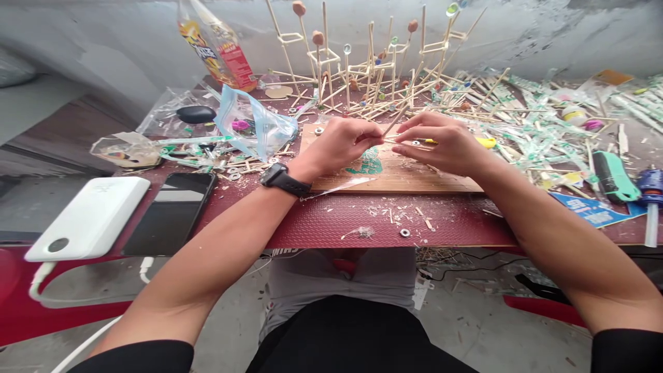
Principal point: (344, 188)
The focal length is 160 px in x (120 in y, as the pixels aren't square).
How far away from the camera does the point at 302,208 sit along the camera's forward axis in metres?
0.261

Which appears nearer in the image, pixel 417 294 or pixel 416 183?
pixel 416 183

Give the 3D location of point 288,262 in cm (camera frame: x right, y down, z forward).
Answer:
(-17.4, 30.3, 50.4)

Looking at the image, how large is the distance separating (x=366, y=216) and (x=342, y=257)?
608 mm

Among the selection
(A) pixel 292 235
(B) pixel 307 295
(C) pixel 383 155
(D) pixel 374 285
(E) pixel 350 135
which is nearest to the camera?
(E) pixel 350 135

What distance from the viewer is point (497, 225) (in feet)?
0.832

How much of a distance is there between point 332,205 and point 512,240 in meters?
0.279

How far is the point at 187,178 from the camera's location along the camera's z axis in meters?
0.278

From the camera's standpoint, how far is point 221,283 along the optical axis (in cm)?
18.5

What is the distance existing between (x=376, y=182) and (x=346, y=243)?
0.130m

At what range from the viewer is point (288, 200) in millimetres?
212

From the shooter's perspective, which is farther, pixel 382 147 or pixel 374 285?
pixel 374 285

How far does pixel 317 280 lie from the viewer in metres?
0.477

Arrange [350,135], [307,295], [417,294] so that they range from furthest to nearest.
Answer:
[417,294]
[307,295]
[350,135]

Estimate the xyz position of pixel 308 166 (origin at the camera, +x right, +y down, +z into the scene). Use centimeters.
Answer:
(-4.6, -3.6, 20.6)

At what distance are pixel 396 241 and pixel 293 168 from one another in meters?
0.197

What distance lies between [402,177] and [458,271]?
1.182 metres

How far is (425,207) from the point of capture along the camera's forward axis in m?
0.266

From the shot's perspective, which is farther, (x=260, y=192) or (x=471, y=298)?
(x=471, y=298)

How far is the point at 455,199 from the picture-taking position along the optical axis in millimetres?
275

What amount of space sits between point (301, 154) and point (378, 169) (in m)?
0.132

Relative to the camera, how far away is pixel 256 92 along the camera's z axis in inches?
16.43

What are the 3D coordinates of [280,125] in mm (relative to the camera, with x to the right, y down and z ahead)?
(-119, -153, 301)
